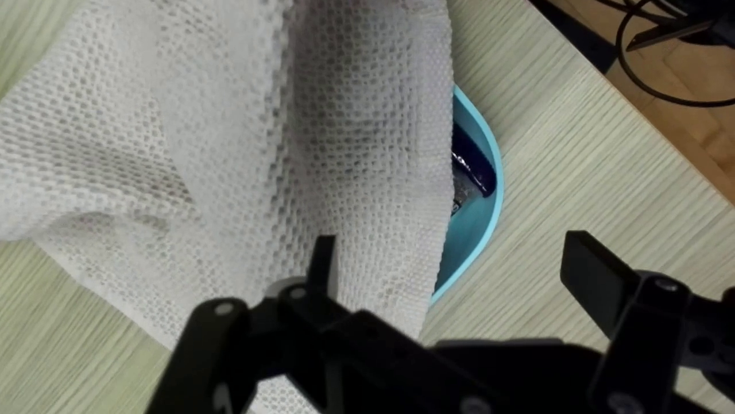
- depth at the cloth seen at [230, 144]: 160 millimeters
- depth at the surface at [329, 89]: 190 millimeters
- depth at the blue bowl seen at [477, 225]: 232 millimeters
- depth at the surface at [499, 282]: 267 millimeters
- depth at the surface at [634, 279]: 119 millimeters
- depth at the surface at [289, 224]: 168 millimeters
